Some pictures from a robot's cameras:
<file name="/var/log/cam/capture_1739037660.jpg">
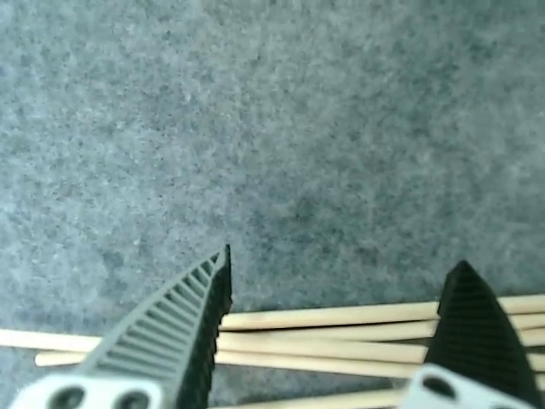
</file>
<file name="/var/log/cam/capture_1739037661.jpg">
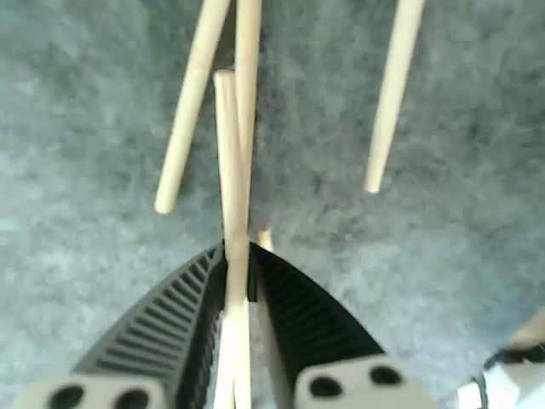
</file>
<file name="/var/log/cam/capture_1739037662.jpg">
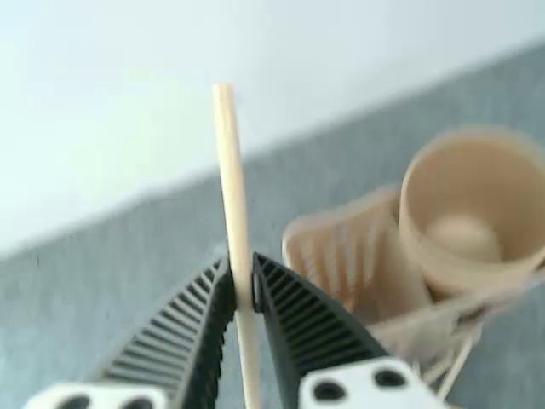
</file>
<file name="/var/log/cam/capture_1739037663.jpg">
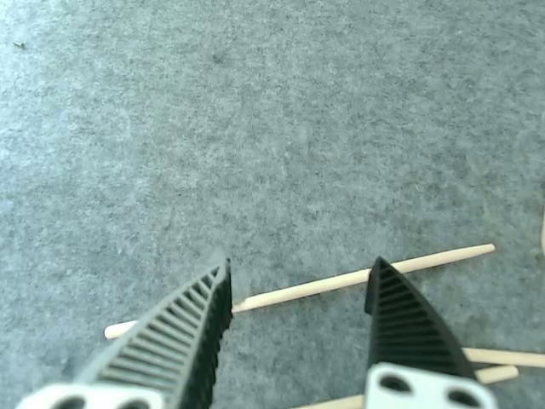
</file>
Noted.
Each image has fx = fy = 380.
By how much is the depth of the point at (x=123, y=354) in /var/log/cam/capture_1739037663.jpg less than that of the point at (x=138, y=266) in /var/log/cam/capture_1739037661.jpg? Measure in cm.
5.1 cm
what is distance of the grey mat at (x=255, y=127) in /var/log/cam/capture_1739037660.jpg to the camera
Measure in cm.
12.9 cm
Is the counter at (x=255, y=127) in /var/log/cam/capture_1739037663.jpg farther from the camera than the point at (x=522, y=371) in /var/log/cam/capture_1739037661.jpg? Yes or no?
yes
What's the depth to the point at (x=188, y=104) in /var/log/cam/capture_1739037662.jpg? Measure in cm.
40.4 cm
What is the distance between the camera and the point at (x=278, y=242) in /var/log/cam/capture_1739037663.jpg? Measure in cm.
19.7 cm
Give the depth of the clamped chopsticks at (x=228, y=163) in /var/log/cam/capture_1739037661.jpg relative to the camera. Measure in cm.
11.6 cm
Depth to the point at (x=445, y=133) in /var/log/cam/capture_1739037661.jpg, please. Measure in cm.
12.5 cm
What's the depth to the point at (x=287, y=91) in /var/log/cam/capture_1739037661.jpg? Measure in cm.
11.2 cm
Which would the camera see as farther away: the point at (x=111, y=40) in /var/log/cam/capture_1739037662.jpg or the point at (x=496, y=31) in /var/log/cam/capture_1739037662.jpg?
the point at (x=496, y=31) in /var/log/cam/capture_1739037662.jpg
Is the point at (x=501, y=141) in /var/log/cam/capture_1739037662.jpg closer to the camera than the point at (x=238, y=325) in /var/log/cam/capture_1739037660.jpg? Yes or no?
no
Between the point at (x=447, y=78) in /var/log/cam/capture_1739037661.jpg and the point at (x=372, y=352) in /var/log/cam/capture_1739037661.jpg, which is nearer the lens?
the point at (x=372, y=352) in /var/log/cam/capture_1739037661.jpg
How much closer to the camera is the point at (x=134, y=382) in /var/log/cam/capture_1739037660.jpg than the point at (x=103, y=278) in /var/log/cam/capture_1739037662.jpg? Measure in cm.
37.8 cm
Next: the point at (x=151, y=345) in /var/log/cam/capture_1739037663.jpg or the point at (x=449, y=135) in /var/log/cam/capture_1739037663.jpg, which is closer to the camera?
the point at (x=151, y=345) in /var/log/cam/capture_1739037663.jpg
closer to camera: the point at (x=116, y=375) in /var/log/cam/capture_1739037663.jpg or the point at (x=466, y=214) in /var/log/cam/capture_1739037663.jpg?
the point at (x=116, y=375) in /var/log/cam/capture_1739037663.jpg
